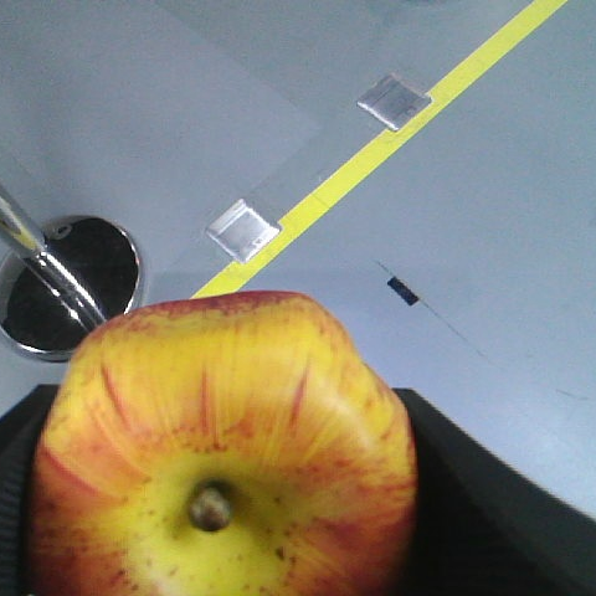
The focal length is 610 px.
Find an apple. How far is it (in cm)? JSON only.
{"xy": [225, 453], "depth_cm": 9.2}
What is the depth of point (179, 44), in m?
1.534
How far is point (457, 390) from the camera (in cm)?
108.3
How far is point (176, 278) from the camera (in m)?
1.250
